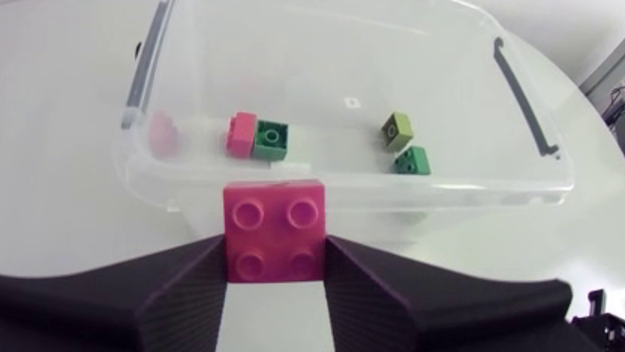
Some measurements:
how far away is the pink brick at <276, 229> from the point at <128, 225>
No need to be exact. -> About 22 cm.
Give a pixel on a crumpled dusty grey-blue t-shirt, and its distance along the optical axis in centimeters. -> I don't see a crumpled dusty grey-blue t-shirt.
